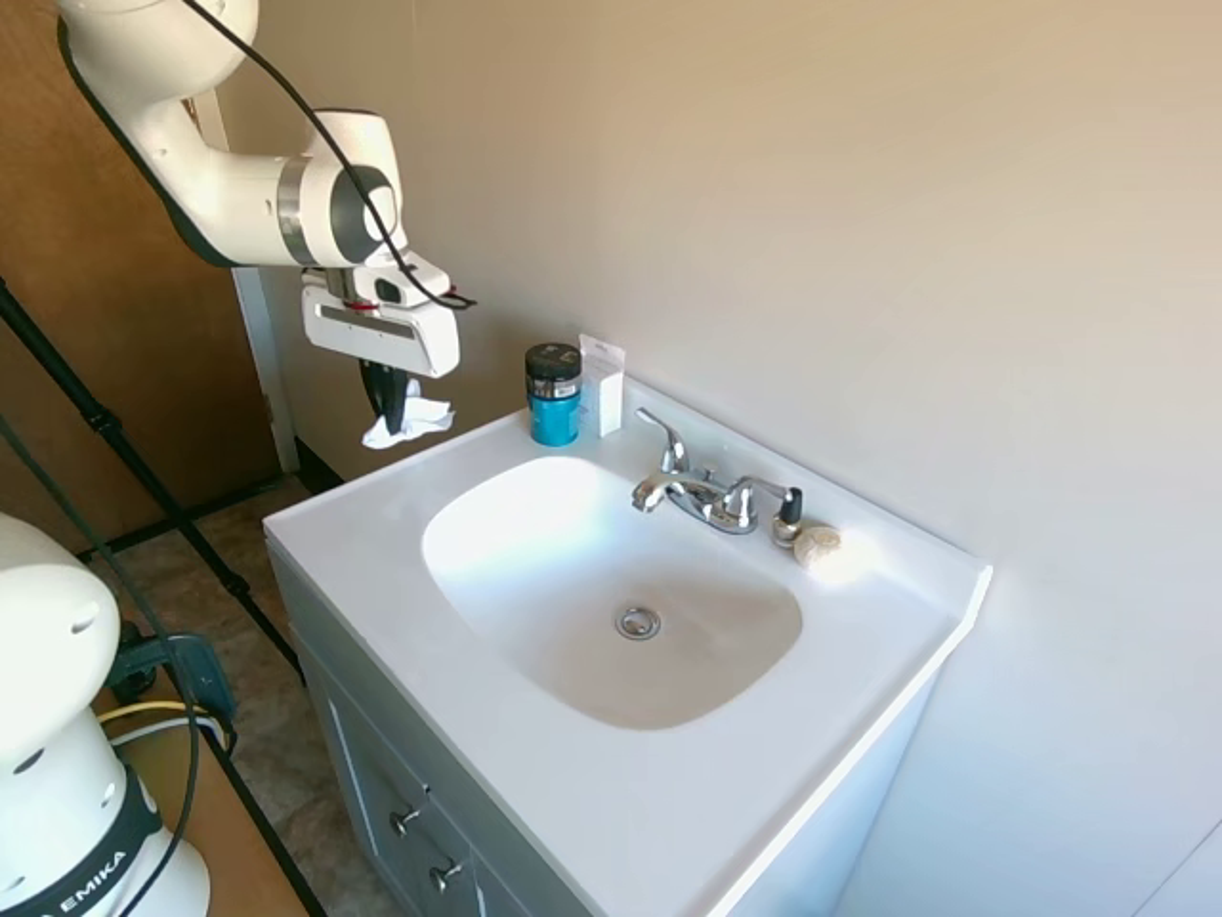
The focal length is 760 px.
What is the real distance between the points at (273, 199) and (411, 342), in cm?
19.3
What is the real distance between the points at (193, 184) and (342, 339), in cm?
24.0
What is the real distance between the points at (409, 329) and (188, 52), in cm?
34.9
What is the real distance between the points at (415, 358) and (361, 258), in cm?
13.7
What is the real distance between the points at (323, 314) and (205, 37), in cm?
40.9
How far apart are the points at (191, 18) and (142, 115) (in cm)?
12.4
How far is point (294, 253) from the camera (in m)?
0.66
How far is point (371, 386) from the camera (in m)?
0.86
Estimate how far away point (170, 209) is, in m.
0.64
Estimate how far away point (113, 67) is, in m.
0.47
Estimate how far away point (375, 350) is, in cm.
82.0
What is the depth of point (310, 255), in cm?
66.1
